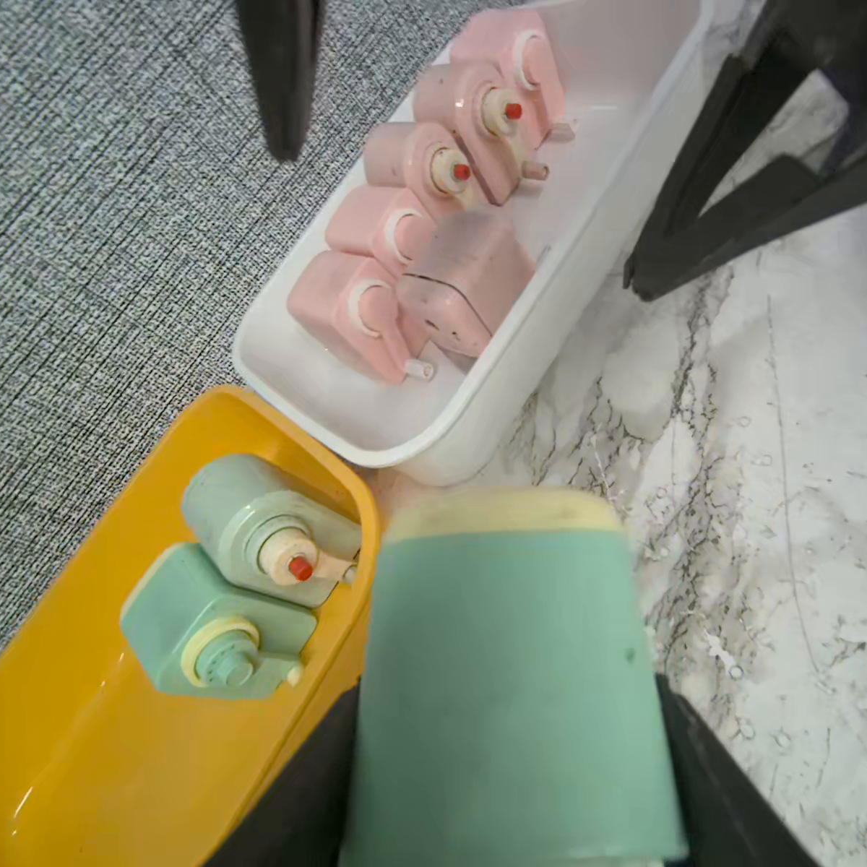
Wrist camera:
The mint green sharpener seen at (217, 639) and the yellow tray seen at (78, 769): distance (mm)?
216

The yellow tray and the mint green sharpener seen at (217, 639): which of them is farther from the lens?
yellow tray

longest dimension the mint green sharpener seen at (217, 639)
Use mm.
92

